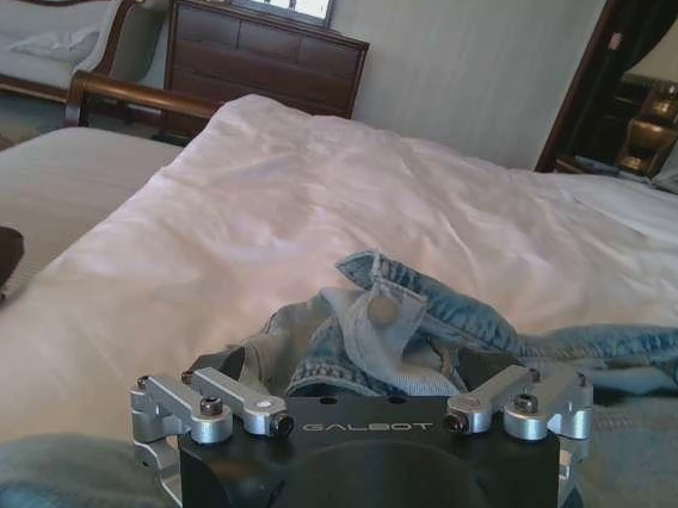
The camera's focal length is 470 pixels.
Quick one: depth of the point at 0,233?
(A) 0.35 metres (B) 0.17 metres (C) 0.09 metres (D) 0.04 metres
=> (A) 0.35 metres
Depth estimate for the point at 276,95, please.
(A) 2.85 metres (B) 1.89 metres (C) 1.25 metres (D) 0.83 metres
=> (A) 2.85 metres
In this picture, how far from the camera is the point at 433,17?
(A) 3.17 metres (B) 1.61 metres
=> (A) 3.17 metres
Is the point at 530,95 or is the point at 420,287 the farther one from the camera?
(A) the point at 530,95 (B) the point at 420,287
=> (A) the point at 530,95
Depth estimate for the point at 611,341, please.
(A) 0.94 metres (B) 4.07 metres (C) 1.95 metres (D) 0.45 metres
=> (D) 0.45 metres
Depth to the point at 603,216, please.
(A) 0.56 metres (B) 1.20 metres (C) 0.26 metres
=> (B) 1.20 metres
